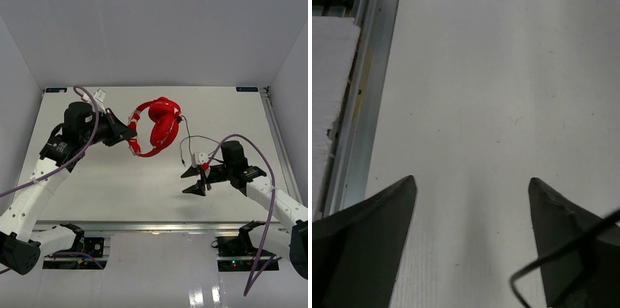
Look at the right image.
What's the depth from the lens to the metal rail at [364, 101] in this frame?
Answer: Approx. 321 mm
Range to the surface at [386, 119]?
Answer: Approx. 311 mm
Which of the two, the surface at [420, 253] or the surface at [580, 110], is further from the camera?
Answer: The surface at [580, 110]
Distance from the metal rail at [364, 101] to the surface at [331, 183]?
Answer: Approx. 99 mm
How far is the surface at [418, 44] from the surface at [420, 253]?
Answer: Approx. 250 mm
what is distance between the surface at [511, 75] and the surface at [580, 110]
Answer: Approx. 92 mm
